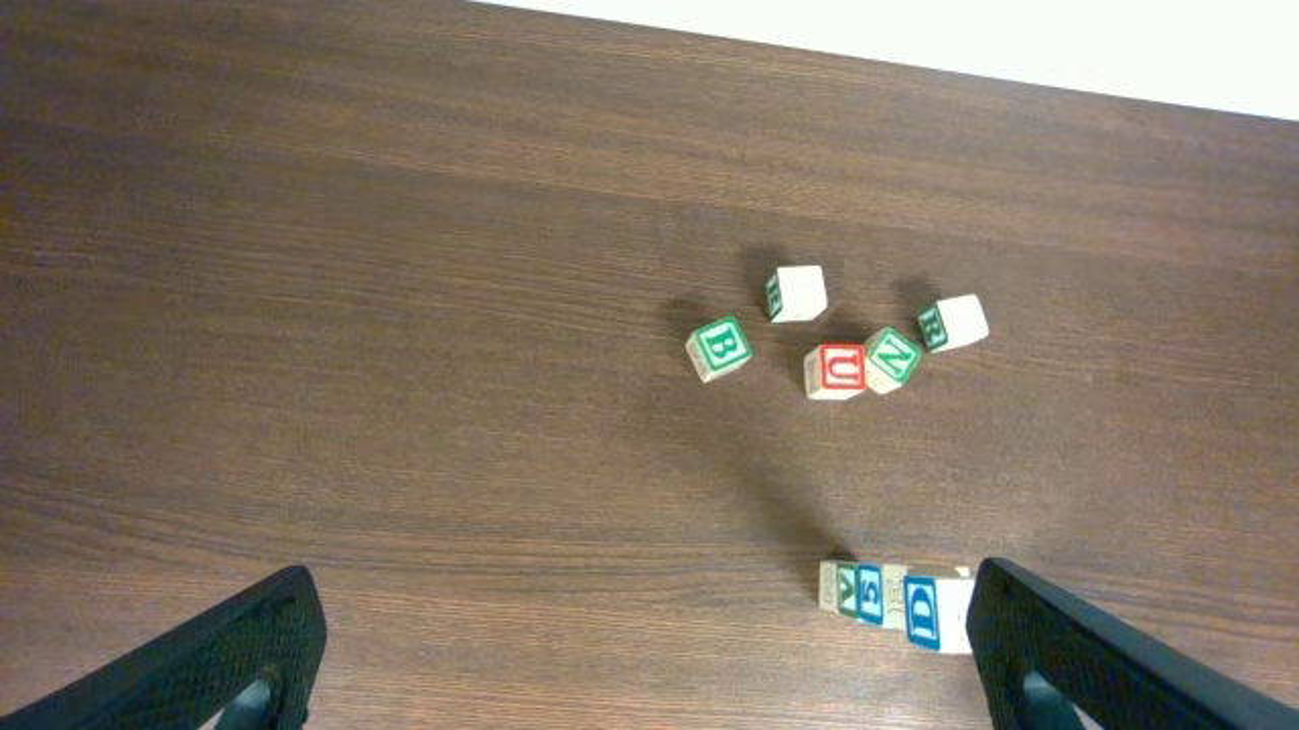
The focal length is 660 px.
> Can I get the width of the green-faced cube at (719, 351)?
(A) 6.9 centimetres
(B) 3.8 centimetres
B
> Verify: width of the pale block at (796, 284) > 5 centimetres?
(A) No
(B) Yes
A
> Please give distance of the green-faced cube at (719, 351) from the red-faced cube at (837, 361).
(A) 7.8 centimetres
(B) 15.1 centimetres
A
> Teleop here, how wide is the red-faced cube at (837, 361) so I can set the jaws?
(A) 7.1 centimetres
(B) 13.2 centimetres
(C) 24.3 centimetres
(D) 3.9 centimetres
D
